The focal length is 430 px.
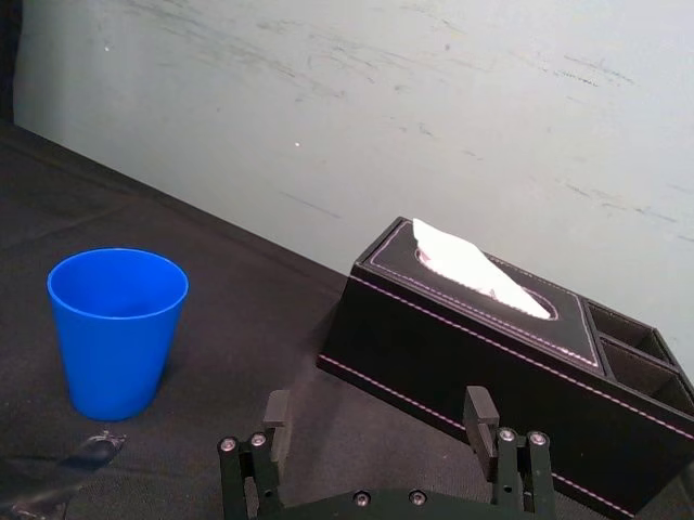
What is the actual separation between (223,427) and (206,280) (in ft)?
0.51

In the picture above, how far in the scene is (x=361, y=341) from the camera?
30.4 centimetres

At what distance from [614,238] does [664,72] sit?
209mm

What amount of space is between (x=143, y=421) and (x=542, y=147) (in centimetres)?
55.9

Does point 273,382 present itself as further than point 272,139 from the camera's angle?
No

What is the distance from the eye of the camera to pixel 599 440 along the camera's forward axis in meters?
0.27

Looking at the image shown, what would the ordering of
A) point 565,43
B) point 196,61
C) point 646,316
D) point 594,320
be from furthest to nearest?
point 196,61 → point 646,316 → point 565,43 → point 594,320

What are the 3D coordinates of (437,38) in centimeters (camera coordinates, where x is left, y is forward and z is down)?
(-11.6, 57.0, -30.7)

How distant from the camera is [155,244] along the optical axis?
0.40m

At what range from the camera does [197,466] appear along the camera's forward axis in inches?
9.11

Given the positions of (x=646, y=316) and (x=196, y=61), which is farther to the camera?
(x=196, y=61)

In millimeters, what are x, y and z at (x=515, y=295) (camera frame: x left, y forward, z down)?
(-117, 303, 20)

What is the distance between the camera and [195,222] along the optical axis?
0.46 metres

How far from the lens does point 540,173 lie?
584 millimetres

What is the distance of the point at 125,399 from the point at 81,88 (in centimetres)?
80.0

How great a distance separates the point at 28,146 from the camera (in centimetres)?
48.9

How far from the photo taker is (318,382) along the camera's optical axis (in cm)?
31.4

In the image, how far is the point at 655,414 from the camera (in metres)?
0.25

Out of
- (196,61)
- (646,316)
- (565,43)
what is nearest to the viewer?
(565,43)

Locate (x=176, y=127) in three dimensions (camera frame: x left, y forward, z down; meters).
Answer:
(0.312, 0.759, -0.250)

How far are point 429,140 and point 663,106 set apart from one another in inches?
11.19

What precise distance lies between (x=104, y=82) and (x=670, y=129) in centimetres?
89.8

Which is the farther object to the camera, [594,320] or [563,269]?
[563,269]
